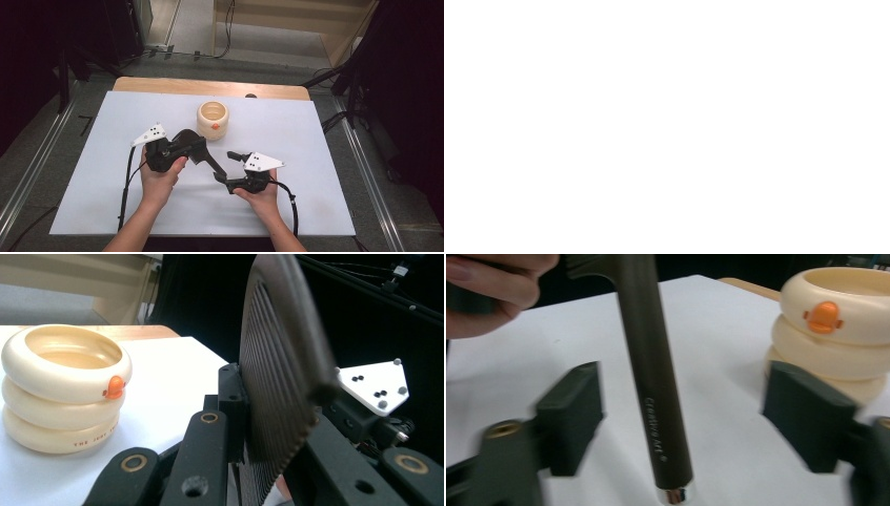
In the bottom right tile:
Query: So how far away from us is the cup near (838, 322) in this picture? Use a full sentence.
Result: The distance from the camera to the cup near (838, 322) is 16.0 cm.
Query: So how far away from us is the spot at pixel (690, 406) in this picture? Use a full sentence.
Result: The distance from the camera to the spot at pixel (690, 406) is 21.9 cm.
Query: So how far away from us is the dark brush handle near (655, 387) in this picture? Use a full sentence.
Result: The distance from the camera to the dark brush handle near (655, 387) is 10.0 cm.
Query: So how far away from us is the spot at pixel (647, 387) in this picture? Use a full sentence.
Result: The distance from the camera to the spot at pixel (647, 387) is 10.0 cm.
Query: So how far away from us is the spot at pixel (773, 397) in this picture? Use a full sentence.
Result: The distance from the camera to the spot at pixel (773, 397) is 9.5 cm.
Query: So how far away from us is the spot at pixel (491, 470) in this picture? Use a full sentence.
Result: The distance from the camera to the spot at pixel (491, 470) is 5.4 cm.
